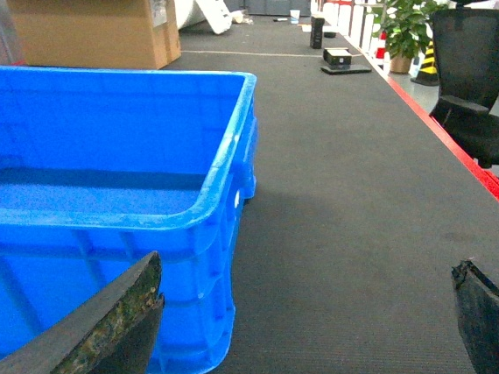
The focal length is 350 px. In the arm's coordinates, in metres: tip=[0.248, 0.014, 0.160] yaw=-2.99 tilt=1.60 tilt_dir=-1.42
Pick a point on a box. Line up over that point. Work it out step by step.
Box: at (93, 255)
Going straight down, the gripper lands: below the image
Gap right in the image ~ -0.120 m
Gap up in the image ~ 0.087 m
Image right, in the arm's axes = (cos(yaw), sin(yaw)) = (cos(-2.99), sin(-2.99)) = (-0.989, -0.151)
Image up, in the arm's axes = (-sin(yaw), cos(yaw)) = (0.151, -0.989)
Move = gap right * image right + gap up * image up = -0.120 * (-0.989, -0.151) + 0.087 * (0.151, -0.989) = (0.132, -0.068) m
New position = tip + move = (0.248, 0.014) + (0.132, -0.068) = (0.380, -0.054) m
Length of the move = sqrt(0.132**2 + (-0.068)**2) = 0.148 m
Lined up before moving (within 0.02 m)? 0.148 >= 0.02, so no
